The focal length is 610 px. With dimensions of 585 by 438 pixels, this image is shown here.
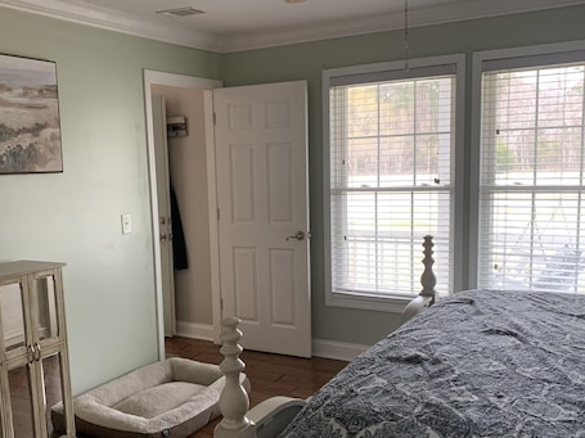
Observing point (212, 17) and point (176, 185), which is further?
point (176, 185)

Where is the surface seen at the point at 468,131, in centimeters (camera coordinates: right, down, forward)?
(113, -56, 401)

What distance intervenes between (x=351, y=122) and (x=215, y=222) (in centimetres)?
136

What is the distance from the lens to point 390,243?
4.35 metres

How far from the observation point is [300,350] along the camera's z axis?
4.65 meters

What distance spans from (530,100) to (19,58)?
9.73 feet

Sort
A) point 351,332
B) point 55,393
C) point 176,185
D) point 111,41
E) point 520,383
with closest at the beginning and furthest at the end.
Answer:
point 520,383, point 55,393, point 111,41, point 351,332, point 176,185

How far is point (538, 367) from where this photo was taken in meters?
2.05

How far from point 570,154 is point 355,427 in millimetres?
2728

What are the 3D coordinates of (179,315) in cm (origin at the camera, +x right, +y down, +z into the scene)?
(-103, 88, 547)

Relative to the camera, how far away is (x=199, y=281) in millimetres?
5345

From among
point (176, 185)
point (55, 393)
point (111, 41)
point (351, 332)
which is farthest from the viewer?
point (176, 185)

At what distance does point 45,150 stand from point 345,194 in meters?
2.09

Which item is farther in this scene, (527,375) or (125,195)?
(125,195)

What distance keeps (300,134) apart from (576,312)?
2316 mm

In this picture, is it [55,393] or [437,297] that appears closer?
[55,393]

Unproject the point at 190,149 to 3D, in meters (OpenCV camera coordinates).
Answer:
(-0.88, -0.60, 5.28)

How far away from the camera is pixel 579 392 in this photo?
71.8 inches

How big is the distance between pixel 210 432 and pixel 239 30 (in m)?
2.81

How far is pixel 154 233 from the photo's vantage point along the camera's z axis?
4214 millimetres

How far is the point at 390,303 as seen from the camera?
4346mm

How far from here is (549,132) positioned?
3.79 meters

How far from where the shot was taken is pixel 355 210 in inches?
176
